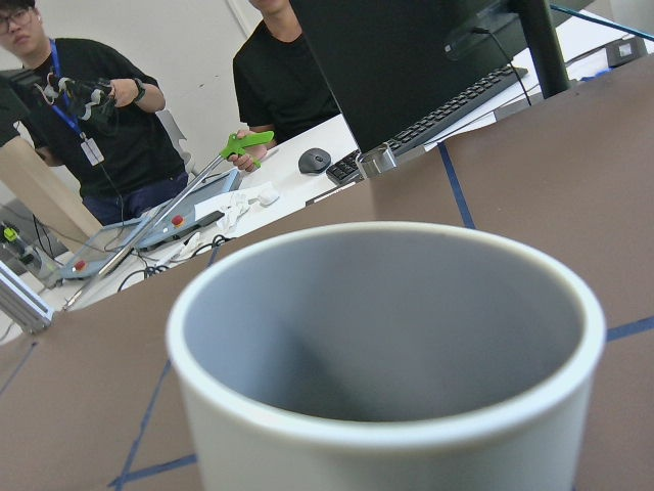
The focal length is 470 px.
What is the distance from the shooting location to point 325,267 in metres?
0.119

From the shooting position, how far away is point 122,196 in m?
1.819

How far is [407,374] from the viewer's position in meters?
0.124

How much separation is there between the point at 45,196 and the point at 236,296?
1.608m

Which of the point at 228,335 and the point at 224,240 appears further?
the point at 224,240

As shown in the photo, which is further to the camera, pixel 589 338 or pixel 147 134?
pixel 147 134

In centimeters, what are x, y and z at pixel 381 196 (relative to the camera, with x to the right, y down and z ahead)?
(7.4, -6.5, 65.7)

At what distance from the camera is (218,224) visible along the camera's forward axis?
1.150m

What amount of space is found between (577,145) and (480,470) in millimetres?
544

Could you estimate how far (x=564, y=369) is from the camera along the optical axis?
0.081m

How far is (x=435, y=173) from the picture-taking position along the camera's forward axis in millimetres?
634

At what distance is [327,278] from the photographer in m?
0.120

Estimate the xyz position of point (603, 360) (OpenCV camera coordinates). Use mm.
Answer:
(189, 80, 324)

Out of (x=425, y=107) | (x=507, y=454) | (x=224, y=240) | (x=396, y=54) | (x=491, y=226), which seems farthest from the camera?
(x=224, y=240)

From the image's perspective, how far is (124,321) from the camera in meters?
0.758

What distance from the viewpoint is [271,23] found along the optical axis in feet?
4.693

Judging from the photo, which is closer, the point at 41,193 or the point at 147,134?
the point at 41,193

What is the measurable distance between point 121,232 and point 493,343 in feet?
4.815

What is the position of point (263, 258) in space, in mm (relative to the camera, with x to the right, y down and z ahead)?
(-16, 3, 114)

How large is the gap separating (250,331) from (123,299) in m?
0.798

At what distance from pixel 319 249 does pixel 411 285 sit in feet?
0.081

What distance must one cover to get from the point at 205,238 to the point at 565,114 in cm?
81.3

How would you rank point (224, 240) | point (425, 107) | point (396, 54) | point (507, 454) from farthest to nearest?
point (224, 240), point (425, 107), point (396, 54), point (507, 454)
